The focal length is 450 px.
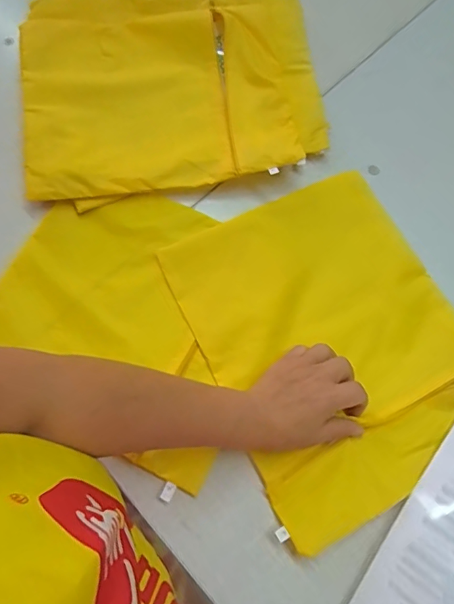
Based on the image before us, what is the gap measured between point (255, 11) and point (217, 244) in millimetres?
333

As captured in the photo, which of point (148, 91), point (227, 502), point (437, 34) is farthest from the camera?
point (437, 34)

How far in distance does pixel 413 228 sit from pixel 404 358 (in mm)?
159

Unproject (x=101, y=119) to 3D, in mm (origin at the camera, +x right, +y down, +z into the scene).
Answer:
(-155, -226, 529)

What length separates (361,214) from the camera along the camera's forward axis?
0.527 m

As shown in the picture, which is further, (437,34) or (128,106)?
(437,34)

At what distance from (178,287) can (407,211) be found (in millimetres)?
291

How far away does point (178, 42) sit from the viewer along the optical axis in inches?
22.25

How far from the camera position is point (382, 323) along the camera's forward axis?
50.2 cm

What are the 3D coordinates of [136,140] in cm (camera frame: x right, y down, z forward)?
(-11.1, -19.9, 52.9)

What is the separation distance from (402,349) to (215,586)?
29.3 cm

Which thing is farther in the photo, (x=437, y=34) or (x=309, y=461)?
(x=437, y=34)

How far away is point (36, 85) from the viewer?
1.688ft

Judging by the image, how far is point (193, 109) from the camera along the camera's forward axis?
0.555 meters

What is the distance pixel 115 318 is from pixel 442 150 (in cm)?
45.8

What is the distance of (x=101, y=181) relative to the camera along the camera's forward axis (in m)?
0.507

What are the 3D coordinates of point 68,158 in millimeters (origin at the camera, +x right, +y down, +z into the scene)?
(-184, -167, 499)

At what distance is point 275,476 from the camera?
45.0 cm

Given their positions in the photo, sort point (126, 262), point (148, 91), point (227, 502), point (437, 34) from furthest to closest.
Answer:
point (437, 34) > point (148, 91) > point (126, 262) > point (227, 502)

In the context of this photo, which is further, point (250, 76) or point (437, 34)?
point (437, 34)

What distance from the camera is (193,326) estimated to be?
0.485m

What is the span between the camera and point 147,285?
1.620 ft

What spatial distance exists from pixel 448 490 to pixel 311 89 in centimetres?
47.0
